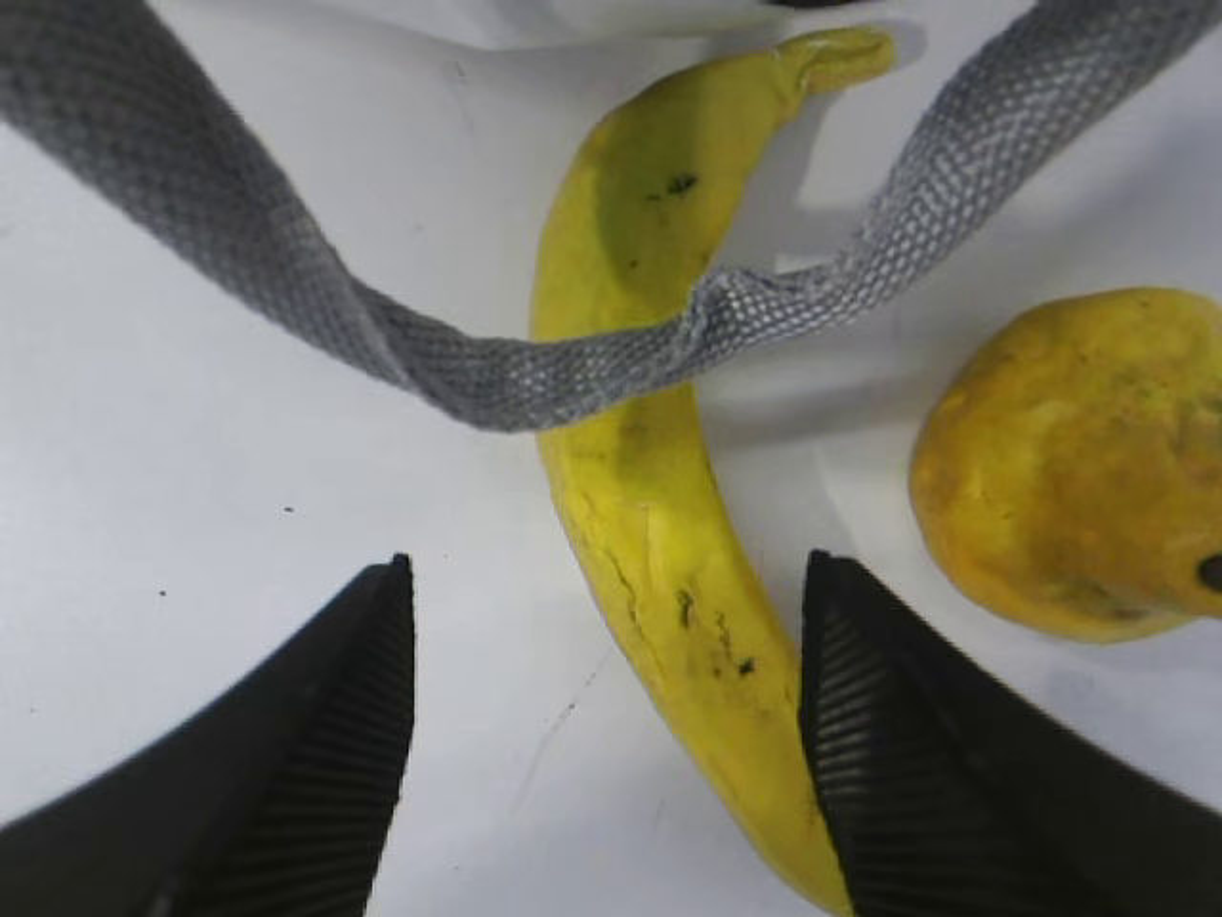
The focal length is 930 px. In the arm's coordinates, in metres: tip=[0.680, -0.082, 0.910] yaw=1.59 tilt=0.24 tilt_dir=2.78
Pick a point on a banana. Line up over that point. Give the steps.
Banana: at (648, 459)
Going straight down, the gripper lands at: (571, 494)
Offset right in the image ≈ 0.014 m
Offset up in the image ≈ 0.007 m
Image right, in the arm's axes = (cos(yaw), sin(yaw)) = (cos(1.59), sin(1.59)) = (-0.019, 1.000)
Image up, in the arm's axes = (-sin(yaw), cos(yaw)) = (-1.000, -0.019)
Move = offset right × image right + offset up × image up = 0.014 × (-0.019, 1.000) + 0.007 × (-1.000, -0.019) = (-0.007, 0.014) m
Target = tip + move = (0.680, -0.082) + (-0.007, 0.014) = (0.673, -0.068) m
Length of the move = √((-0.007)² + 0.014²) = 0.016 m
Lined up before moving (within 0.02 m)? 0.016 < 0.02, so yes
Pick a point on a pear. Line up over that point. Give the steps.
Pear: at (1070, 459)
Going straight down, the gripper lands at: (571, 494)
Offset right in the image ≈ 0.084 m
Offset up in the image ≈ 0.010 m
Image right, in the arm's axes = (cos(yaw), sin(yaw)) = (cos(1.59), sin(1.59)) = (-0.019, 1.000)
Image up, in the arm's axes = (-sin(yaw), cos(yaw)) = (-1.000, -0.019)
Move = offset right × image right + offset up × image up = 0.084 × (-0.019, 1.000) + 0.010 × (-1.000, -0.019) = (-0.012, 0.084) m
Target = tip + move = (0.680, -0.082) + (-0.012, 0.084) = (0.668, 0.002) m
Length of the move = √((-0.012)² + 0.084²) = 0.085 m
Lined up before moving (within 0.02 m)? 0.085 ≥ 0.02, so no
